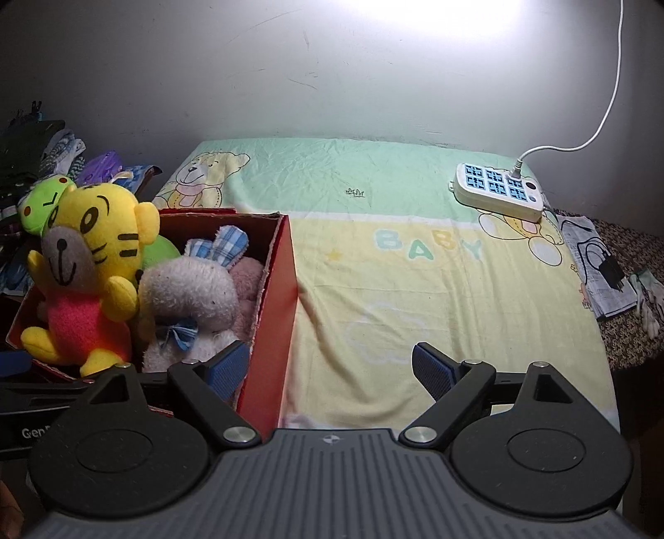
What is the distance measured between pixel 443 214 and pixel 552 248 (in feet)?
0.686

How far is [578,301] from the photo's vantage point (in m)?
0.364

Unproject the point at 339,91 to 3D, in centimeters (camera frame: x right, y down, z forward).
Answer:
(1.4, -36.5, 56.2)

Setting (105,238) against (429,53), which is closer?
(105,238)

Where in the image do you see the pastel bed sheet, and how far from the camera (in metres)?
(415,290), 0.386 metres

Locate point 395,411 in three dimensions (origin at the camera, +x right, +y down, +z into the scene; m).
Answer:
(0.064, 0.145, 0.290)

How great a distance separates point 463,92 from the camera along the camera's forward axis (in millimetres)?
522

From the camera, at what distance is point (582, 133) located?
0.512 m

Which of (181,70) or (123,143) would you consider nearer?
(181,70)

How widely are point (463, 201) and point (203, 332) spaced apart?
0.455 metres

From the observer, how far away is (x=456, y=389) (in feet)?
0.244

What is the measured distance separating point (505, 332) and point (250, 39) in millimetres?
674

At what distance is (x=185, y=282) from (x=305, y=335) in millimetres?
173

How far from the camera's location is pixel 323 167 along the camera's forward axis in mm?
566

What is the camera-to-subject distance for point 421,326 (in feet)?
1.158

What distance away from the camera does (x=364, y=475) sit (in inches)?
1.79

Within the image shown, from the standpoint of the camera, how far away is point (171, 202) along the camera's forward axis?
508mm

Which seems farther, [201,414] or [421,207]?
[421,207]
